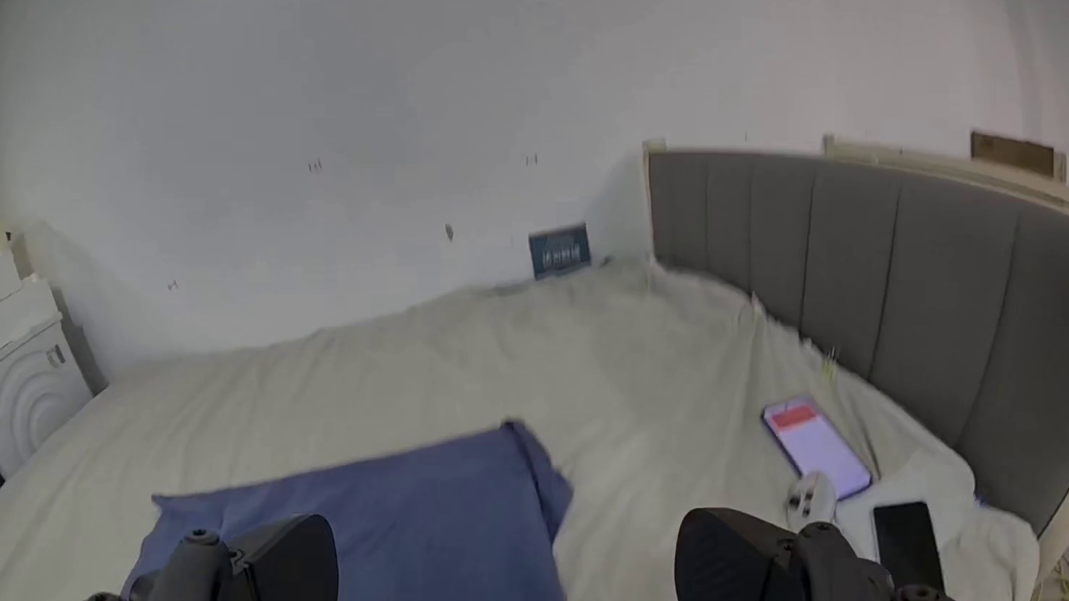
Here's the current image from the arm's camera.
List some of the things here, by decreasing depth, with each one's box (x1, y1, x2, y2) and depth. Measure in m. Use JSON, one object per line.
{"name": "dark blue sign", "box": [529, 224, 591, 278], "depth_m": 1.208}
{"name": "smartphone with lit screen", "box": [762, 396, 872, 500], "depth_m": 0.393}
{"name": "white game controller", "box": [785, 472, 837, 534], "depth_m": 0.298}

